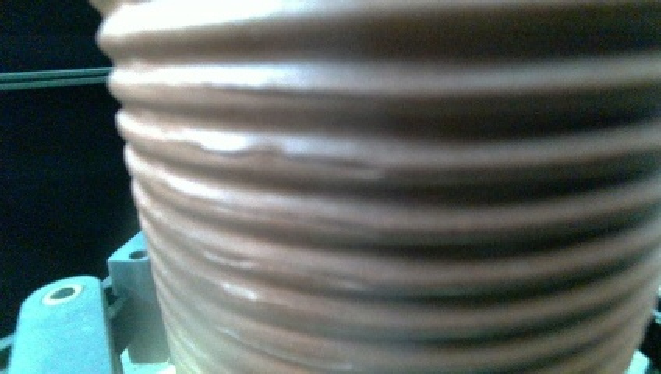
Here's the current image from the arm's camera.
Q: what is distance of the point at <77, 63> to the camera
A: approx. 92.6 cm
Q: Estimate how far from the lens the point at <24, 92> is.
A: approx. 86.4 cm
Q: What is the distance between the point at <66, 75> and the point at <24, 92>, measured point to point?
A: approx. 10.3 cm
